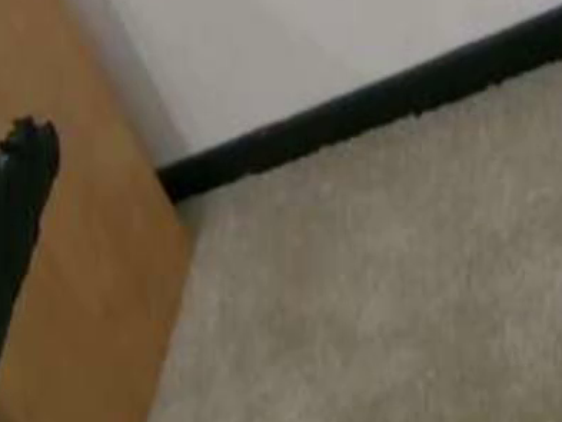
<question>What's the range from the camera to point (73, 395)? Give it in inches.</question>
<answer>27.6</answer>
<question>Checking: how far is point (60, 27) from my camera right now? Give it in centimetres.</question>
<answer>76.9</answer>
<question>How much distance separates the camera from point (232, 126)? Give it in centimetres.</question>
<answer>93.2</answer>
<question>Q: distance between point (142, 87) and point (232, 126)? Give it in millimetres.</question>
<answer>126</answer>
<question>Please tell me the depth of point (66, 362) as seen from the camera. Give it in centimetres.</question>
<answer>70.3</answer>
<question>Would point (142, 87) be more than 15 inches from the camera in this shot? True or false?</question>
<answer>true</answer>
